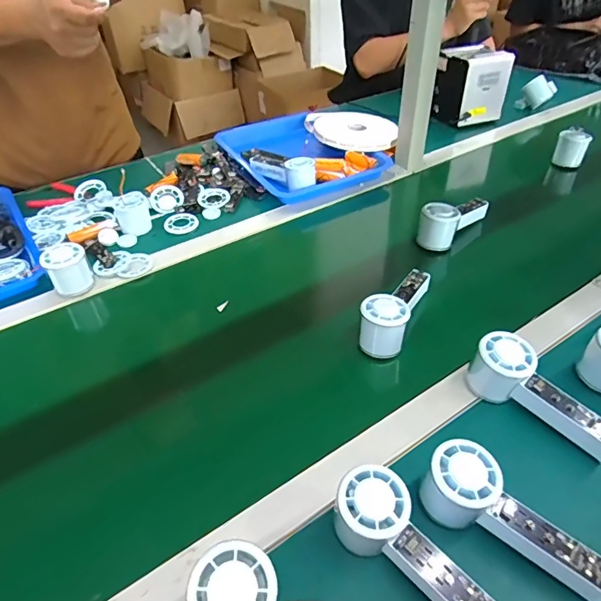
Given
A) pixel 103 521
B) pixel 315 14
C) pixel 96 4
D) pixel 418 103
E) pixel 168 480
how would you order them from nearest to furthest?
pixel 96 4
pixel 418 103
pixel 103 521
pixel 168 480
pixel 315 14

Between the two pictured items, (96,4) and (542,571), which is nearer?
(542,571)

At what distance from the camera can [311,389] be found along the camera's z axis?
1307mm

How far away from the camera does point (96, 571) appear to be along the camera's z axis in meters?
1.04

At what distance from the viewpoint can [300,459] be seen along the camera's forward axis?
1318mm

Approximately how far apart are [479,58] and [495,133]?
0.22 meters

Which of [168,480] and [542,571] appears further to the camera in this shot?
[168,480]

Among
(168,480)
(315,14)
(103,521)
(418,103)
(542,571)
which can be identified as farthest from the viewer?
(315,14)

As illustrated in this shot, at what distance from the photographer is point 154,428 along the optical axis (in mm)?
1235

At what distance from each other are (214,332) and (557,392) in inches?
37.73

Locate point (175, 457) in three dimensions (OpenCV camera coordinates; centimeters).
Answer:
(-33.9, 42.6, 124.3)

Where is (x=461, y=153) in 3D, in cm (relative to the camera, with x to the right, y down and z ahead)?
(39.9, -36.3, 113.0)

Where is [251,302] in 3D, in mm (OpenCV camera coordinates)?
(-136, 6, 1260)

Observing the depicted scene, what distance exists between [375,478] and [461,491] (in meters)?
0.07

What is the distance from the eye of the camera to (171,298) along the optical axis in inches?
48.41

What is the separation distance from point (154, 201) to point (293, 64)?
1972 millimetres

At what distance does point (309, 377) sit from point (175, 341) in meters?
0.39

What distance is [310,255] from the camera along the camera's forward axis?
1123 mm

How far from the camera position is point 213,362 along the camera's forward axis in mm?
1296

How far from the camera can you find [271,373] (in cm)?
131.4

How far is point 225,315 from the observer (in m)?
1.27

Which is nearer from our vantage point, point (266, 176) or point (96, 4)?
point (96, 4)

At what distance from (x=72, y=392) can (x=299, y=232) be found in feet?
2.37
